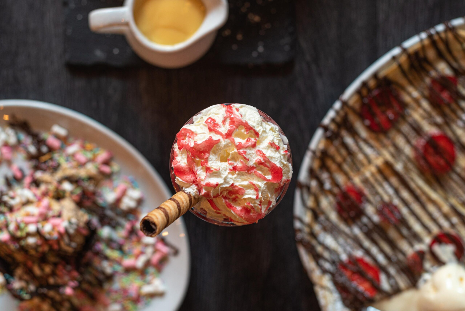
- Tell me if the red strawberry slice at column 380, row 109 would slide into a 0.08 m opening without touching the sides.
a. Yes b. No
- a
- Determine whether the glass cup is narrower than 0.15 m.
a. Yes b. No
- a
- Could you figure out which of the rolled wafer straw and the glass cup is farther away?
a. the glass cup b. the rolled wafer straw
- a
